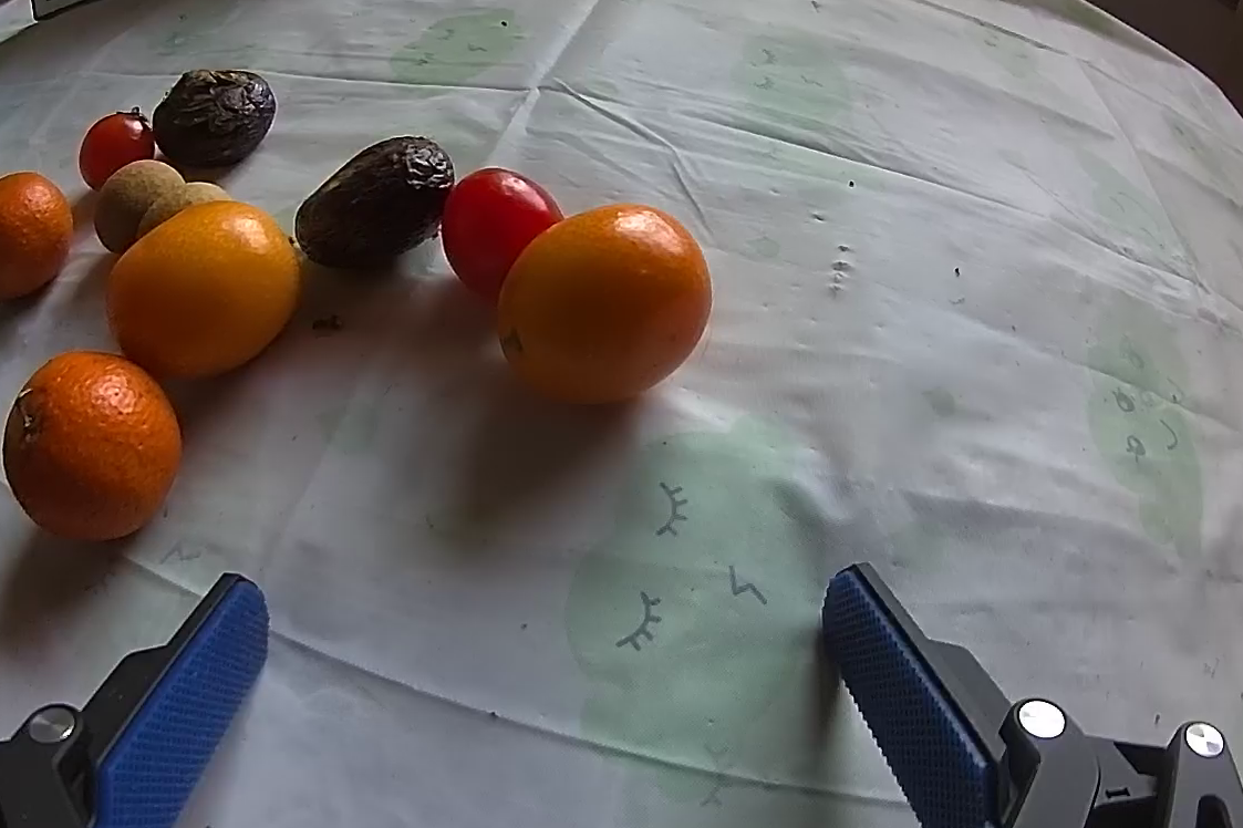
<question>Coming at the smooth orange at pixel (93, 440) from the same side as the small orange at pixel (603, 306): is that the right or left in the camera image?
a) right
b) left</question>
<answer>a)</answer>
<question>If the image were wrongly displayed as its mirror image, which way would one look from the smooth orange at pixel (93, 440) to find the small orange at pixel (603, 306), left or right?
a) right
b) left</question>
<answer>b)</answer>
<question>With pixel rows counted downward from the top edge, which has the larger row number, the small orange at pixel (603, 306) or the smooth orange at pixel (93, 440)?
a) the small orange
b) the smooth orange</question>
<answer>b)</answer>
